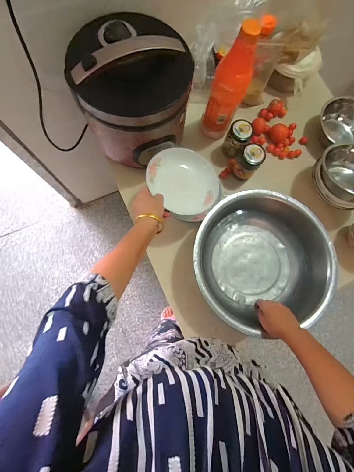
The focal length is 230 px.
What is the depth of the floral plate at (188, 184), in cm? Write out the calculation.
Edges: (153, 156), (213, 207)
Real size ≈ 18.6 cm
Size in pixels = √((213 - 153)² + (207 - 156)²) = 79 px
Depth = focal length · real size / size in pixels = 230 · 18.6 / 79 = 54.2 cm
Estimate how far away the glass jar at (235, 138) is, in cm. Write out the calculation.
Edges: (246, 120), (228, 158)
Real size ≈ 11.8 cm
Size in pixels = √((246 - 228)² + (158 - 120)²) = 42 px
Depth = focal length · real size / size in pixels = 230 · 11.8 / 42 = 64.6 cm
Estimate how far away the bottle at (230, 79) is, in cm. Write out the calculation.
Edges: (252, 18), (212, 139)
Real size ≈ 31.3 cm
Size in pixels = √((252 - 212)² + (139 - 18)²) = 127 px
Depth = focal length · real size / size in pixels = 230 · 31.3 / 127 = 56.7 cm
